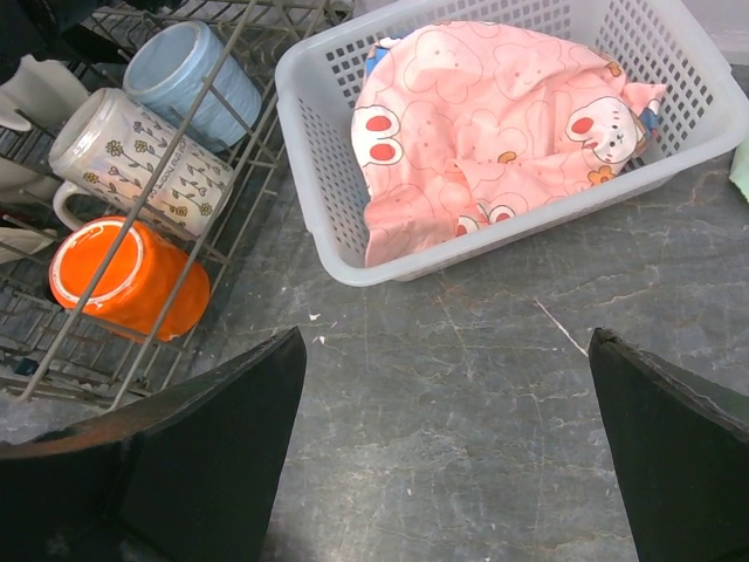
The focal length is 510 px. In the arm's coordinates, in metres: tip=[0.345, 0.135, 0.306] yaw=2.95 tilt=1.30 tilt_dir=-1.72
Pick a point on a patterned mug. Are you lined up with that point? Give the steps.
Patterned mug: pixel (114, 137)
Spot straight below the gripper: (504, 442)
Gap right in the picture ≈ -0.290 m
Gap up in the picture ≈ 0.219 m
Picture right, in the arm's axes = (cos(yaw), sin(yaw)) = (cos(2.95), sin(2.95)) = (-0.982, 0.190)
Picture up, in the arm's axes = (-sin(yaw), cos(yaw)) = (-0.190, -0.982)
Move = gap right * picture right + gap up * picture up = -0.290 * (-0.982, 0.190) + 0.219 * (-0.190, -0.982) = (0.243, -0.270) m
Target = tip + move = (0.345, 0.135) + (0.243, -0.270) = (0.588, -0.135) m
Distance to move = sqrt(0.243^2 + (-0.270)^2) = 0.363 m
Lined up (within 0.02 m)? 0.363 >= 0.02, so no
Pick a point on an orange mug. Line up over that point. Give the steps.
Orange mug: pixel (138, 280)
Spot straight below the gripper: (504, 442)
Gap right in the picture ≈ -0.269 m
Gap up in the picture ≈ 0.111 m
Picture right, in the arm's axes = (cos(yaw), sin(yaw)) = (cos(2.95), sin(2.95)) = (-0.982, 0.190)
Picture up, in the arm's axes = (-sin(yaw), cos(yaw)) = (-0.190, -0.982)
Move = gap right * picture right + gap up * picture up = -0.269 * (-0.982, 0.190) + 0.111 * (-0.190, -0.982) = (0.243, -0.160) m
Target = tip + move = (0.345, 0.135) + (0.243, -0.160) = (0.588, -0.025) m
Distance to move = sqrt(0.243^2 + (-0.160)^2) = 0.291 m
Lined up before the move (within 0.02 m)? 0.291 >= 0.02, so no
